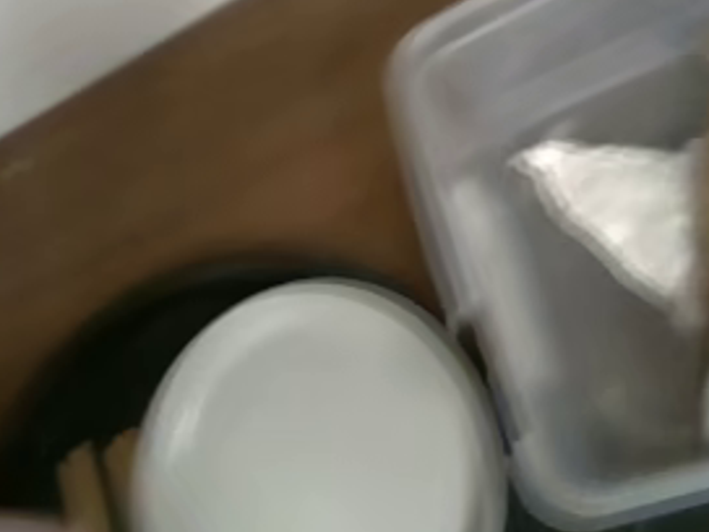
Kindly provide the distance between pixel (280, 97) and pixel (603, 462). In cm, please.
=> 25.7 centimeters
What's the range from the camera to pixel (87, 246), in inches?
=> 20.0 inches
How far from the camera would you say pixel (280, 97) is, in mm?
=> 471 millimeters
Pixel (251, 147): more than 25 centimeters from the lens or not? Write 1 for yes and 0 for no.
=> 1
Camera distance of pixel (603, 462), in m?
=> 0.346 meters
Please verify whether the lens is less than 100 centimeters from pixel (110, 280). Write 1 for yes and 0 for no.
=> 1
